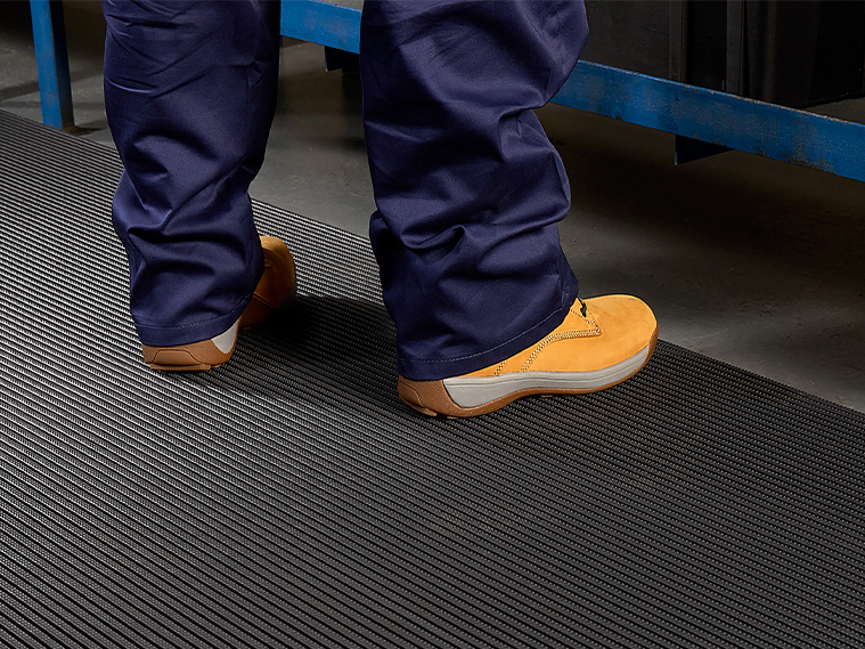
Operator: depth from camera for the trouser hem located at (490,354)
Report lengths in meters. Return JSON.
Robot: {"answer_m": 2.153}
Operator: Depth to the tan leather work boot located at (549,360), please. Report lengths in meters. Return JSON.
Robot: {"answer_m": 2.204}
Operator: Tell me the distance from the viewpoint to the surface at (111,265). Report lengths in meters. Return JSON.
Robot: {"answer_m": 2.638}
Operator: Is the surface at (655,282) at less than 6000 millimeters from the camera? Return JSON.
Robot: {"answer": true}
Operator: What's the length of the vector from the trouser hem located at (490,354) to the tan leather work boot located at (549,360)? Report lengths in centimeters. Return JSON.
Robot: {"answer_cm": 8.4}
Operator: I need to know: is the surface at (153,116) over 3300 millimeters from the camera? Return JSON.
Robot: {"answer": false}
